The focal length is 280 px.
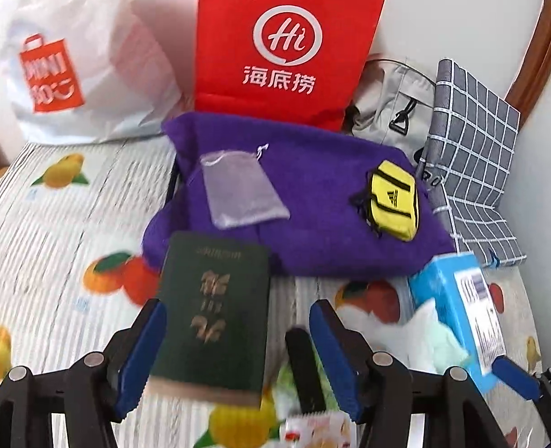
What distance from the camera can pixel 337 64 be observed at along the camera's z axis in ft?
1.06

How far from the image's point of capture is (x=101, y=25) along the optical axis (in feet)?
0.59

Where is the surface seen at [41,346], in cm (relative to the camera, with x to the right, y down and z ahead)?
(-20.1, 10.8, 16.2)

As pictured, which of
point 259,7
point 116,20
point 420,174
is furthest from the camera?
point 420,174

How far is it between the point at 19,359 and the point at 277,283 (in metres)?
0.26

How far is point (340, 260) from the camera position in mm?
256

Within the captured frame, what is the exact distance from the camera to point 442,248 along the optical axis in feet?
0.97

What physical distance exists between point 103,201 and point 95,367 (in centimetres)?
25.8

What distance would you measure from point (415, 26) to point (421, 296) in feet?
1.52

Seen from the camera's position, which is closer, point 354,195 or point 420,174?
point 354,195

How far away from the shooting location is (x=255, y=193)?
0.982 ft

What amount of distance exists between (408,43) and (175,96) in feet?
1.42

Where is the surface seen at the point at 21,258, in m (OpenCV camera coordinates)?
(-0.263, 0.035, 0.199)

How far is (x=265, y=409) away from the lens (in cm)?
19.1

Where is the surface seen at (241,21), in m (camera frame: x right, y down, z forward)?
(-0.031, -0.245, 0.270)

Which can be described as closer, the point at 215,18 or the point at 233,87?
the point at 215,18

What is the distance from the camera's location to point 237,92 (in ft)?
1.16

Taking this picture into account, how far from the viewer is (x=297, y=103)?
37.0 cm

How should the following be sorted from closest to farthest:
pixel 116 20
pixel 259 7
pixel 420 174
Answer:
pixel 116 20 < pixel 259 7 < pixel 420 174

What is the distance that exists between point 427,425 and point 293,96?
38.5 cm

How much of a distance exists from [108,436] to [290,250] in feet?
0.70

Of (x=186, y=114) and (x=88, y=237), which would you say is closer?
(x=88, y=237)

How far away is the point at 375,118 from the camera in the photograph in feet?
1.34
